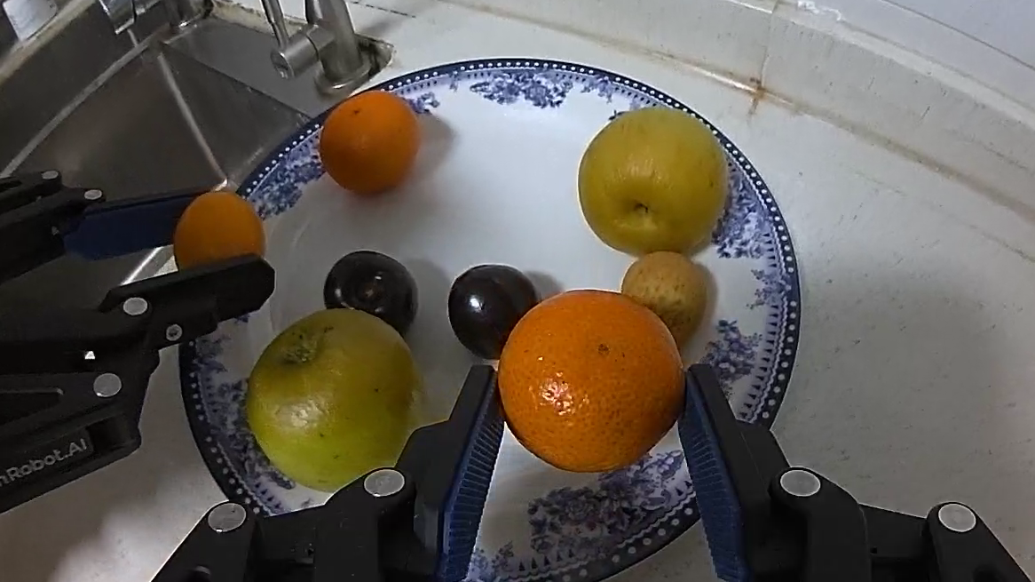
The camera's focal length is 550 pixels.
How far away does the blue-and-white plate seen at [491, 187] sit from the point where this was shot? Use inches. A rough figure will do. approximately 8 in
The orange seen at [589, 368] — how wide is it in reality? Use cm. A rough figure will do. approximately 4 cm
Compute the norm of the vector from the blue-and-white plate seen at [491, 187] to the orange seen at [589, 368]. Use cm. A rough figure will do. approximately 12 cm
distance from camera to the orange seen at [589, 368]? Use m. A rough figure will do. approximately 0.10 m
